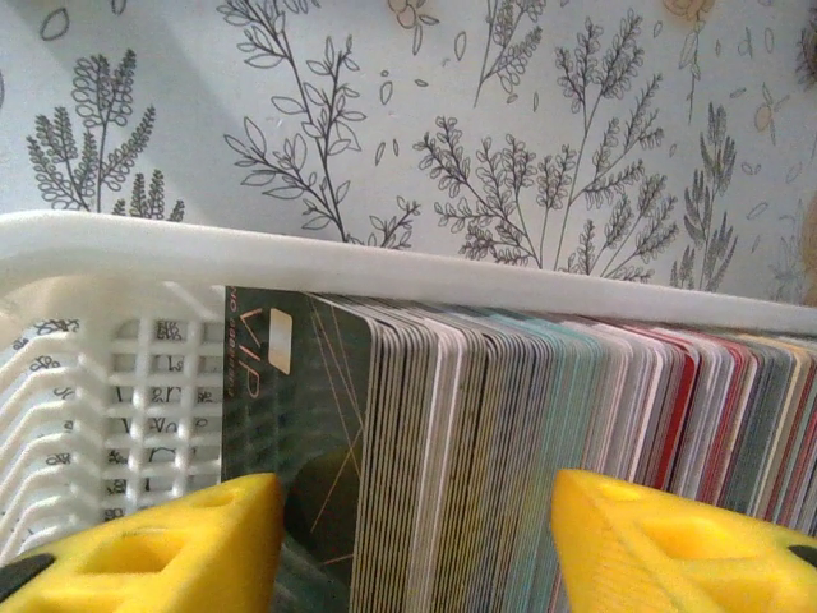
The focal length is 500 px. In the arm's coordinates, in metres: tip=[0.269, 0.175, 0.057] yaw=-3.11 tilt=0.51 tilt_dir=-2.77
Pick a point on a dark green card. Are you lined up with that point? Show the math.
Dark green card: pixel (300, 410)
Where the gripper would land: (418, 496)
Offset right in the picture ≈ -0.019 m
Offset up in the picture ≈ 0.020 m
Picture right, in the arm's axes = (cos(yaw), sin(yaw)) = (cos(-3.11), sin(-3.11)) = (-1.000, -0.032)
Picture up, in the arm's axes = (-sin(yaw), cos(yaw)) = (0.032, -1.000)
Move = offset right × picture right + offset up × picture up = -0.019 × (-1.000, -0.032) + 0.020 × (0.032, -1.000) = (0.020, -0.019) m
Target = tip + move = (0.269, 0.175) + (0.020, -0.019) = (0.289, 0.156) m
Distance to move = √(0.020² + (-0.019)²) = 0.028 m
Lined up (within 0.02 m)? 0.028 ≥ 0.02, so no
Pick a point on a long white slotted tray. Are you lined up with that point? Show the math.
Long white slotted tray: pixel (255, 249)
Where the gripper would land: (418, 496)
Offset right in the picture ≈ -0.025 m
Offset up in the picture ≈ 0.048 m
Picture right, in the arm's axes = (cos(yaw), sin(yaw)) = (cos(-3.11), sin(-3.11)) = (-1.000, -0.032)
Picture up, in the arm's axes = (-sin(yaw), cos(yaw)) = (0.032, -1.000)
Move = offset right × picture right + offset up × picture up = -0.025 × (-1.000, -0.032) + 0.048 × (0.032, -1.000) = (0.027, -0.047) m
Target = tip + move = (0.269, 0.175) + (0.027, -0.047) = (0.296, 0.128) m
Distance to move = √(0.027² + (-0.047)²) = 0.054 m
Lined up (within 0.02 m)? 0.054 ≥ 0.02, so no
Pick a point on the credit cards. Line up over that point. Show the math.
Credit cards: pixel (511, 433)
Where the gripper would land: (418, 496)
Offset right in the picture ≈ 0.011 m
Offset up in the picture ≈ 0.016 m
Picture right, in the arm's axes = (cos(yaw), sin(yaw)) = (cos(-3.11), sin(-3.11)) = (-1.000, -0.032)
Picture up, in the arm's axes = (-sin(yaw), cos(yaw)) = (0.032, -1.000)
Move = offset right × picture right + offset up × picture up = 0.011 × (-1.000, -0.032) + 0.016 × (0.032, -1.000) = (-0.010, -0.016) m
Target = tip + move = (0.269, 0.175) + (-0.010, -0.016) = (0.259, 0.159) m
Distance to move = √((-0.010)² + (-0.016)²) = 0.019 m
Already lined up (within 0.02 m)? 0.019 < 0.02, so yes
